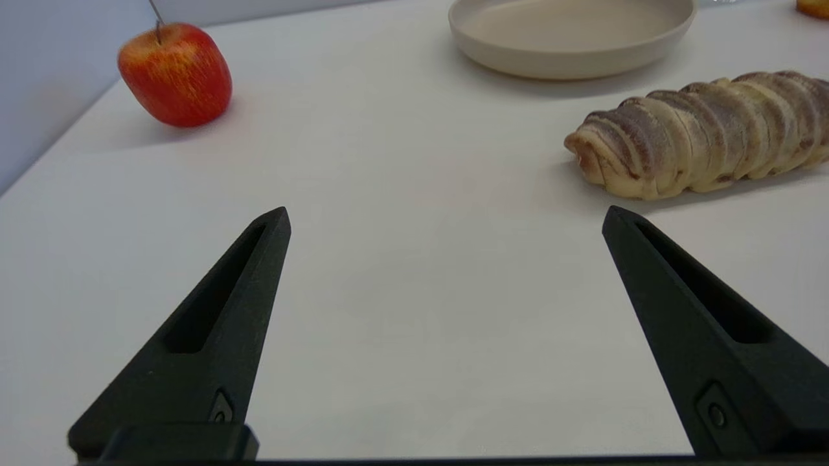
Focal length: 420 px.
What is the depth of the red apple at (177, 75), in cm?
33.2
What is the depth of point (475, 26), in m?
0.428
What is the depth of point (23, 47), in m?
0.365
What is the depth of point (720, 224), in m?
0.223
